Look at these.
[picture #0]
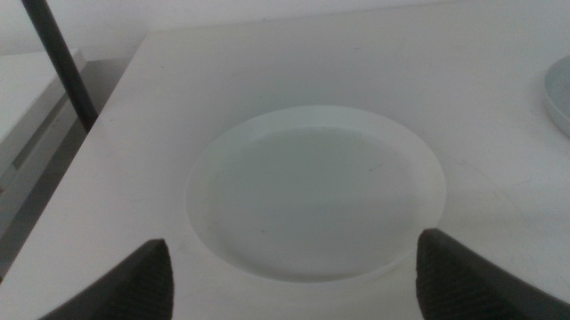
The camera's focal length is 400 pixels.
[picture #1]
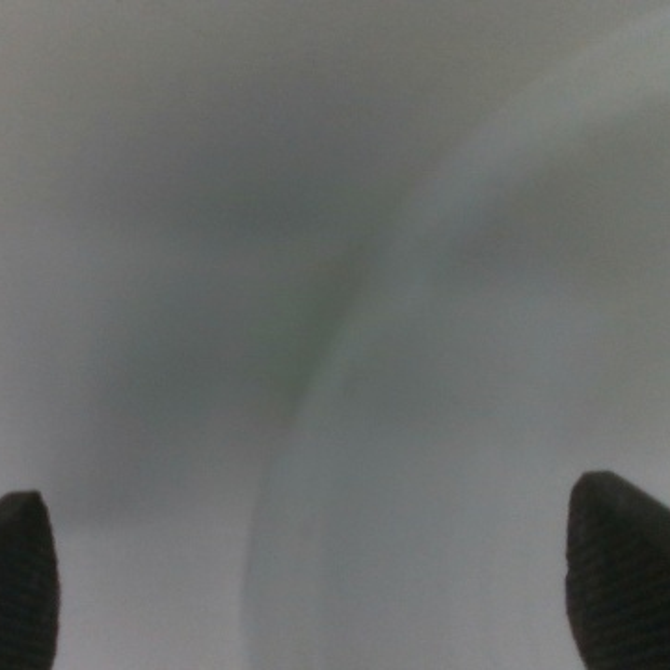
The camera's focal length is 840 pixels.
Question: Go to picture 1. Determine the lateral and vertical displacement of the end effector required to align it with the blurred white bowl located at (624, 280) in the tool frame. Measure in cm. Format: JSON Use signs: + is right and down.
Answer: {"right_cm": 5.2, "down_cm": -3.0}

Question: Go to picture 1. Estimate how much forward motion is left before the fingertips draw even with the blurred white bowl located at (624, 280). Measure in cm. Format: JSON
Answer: {"estimate_cm": 3.4}

